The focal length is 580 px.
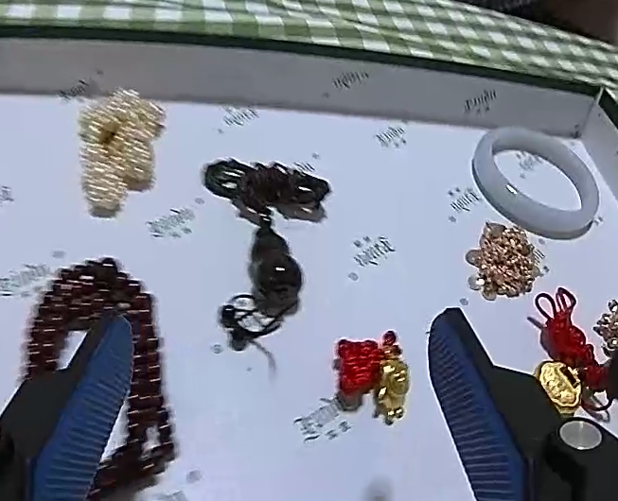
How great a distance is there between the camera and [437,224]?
244 millimetres

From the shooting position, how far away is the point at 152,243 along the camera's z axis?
0.206m

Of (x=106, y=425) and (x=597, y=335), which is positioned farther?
(x=597, y=335)

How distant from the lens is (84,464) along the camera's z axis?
8.8cm

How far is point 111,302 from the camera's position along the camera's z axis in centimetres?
17.3

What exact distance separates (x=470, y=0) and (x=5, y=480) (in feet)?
2.926

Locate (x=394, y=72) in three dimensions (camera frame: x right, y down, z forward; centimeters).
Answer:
(4.2, -8.5, 27.0)

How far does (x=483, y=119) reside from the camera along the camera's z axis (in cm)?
29.7

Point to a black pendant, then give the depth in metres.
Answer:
(273, 270), 0.194 metres

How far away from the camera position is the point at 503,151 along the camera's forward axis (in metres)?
0.289

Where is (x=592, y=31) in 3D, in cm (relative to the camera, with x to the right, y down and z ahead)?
(87.3, -63.6, 153.0)

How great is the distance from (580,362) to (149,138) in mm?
188

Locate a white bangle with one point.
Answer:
[536,195]

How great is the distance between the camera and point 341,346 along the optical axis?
18.5 cm

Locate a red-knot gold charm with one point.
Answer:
(370, 374)

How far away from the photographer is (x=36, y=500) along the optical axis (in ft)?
0.225

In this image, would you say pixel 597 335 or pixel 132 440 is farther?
pixel 597 335

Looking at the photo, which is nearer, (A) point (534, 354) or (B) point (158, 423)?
(B) point (158, 423)

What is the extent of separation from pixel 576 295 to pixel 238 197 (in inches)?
5.85

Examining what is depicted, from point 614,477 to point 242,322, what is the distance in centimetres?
14.0

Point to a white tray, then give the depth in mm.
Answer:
[529,110], 298 mm
